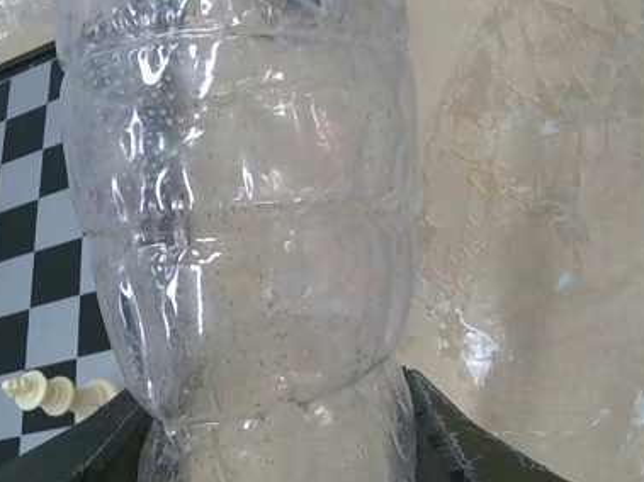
Work out how far the surface at 519,481 is from the camera's viewpoint.
83 millimetres

please estimate depth for the surface at 447,224
313 millimetres

Assess if the surface at 333,165 is at a larger distance from the camera than the surface at 581,128. Yes or no?
no

Taking depth into account, what's the distance between the surface at 333,165 and the surface at 350,106?
9 millimetres

Check the photo: how much farther is the surface at 90,308 than the surface at 233,209?
265 millimetres

How far away does the surface at 350,106 sit from the point where this was shot?
93 millimetres

The surface at 519,481 is how far from the surface at 90,308?
309 millimetres

dist the surface at 233,209 to the surface at 581,128?
258 millimetres

